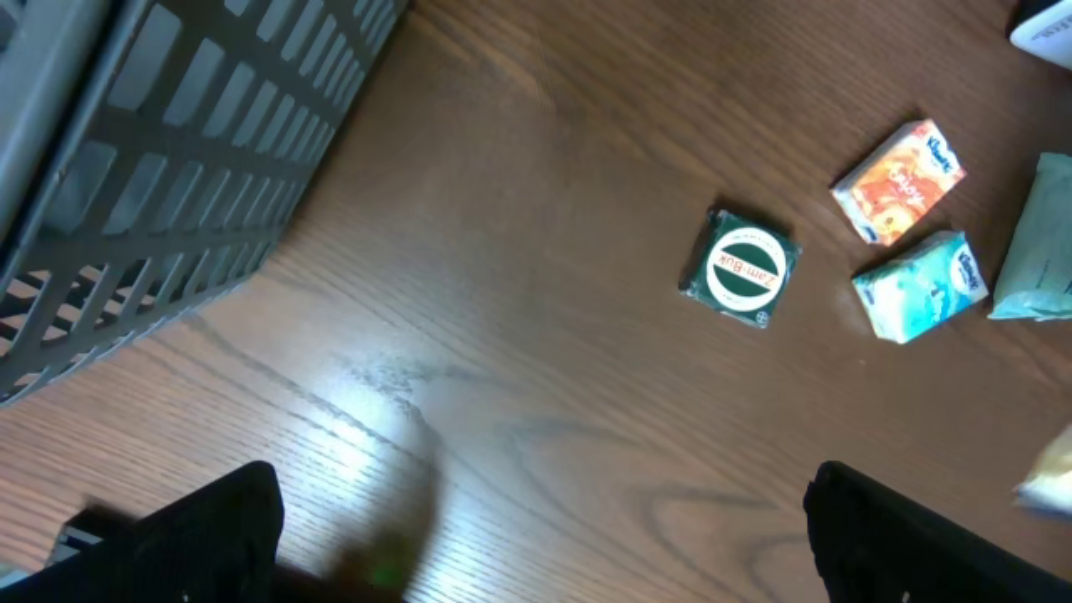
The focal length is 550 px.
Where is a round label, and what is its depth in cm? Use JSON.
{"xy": [746, 260], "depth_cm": 36.2}
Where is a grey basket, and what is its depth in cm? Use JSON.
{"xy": [195, 124], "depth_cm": 17.2}
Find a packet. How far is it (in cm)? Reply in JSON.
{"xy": [1032, 292], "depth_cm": 39.5}
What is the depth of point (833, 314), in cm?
40.0
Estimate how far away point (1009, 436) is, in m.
0.43
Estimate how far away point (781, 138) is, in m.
0.38
